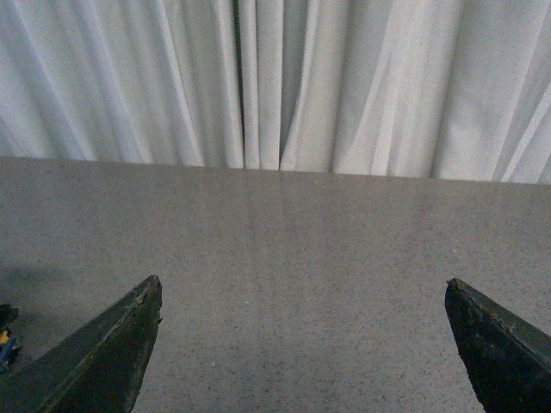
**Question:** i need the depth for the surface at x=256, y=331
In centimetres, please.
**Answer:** 36.6 cm

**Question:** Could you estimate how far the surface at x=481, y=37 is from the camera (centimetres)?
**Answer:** 49.4 cm

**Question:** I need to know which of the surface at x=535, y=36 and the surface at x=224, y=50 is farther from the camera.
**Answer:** the surface at x=224, y=50

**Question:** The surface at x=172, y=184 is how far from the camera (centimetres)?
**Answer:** 67.9 cm

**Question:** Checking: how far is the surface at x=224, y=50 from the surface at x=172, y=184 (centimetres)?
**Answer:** 26.9 cm

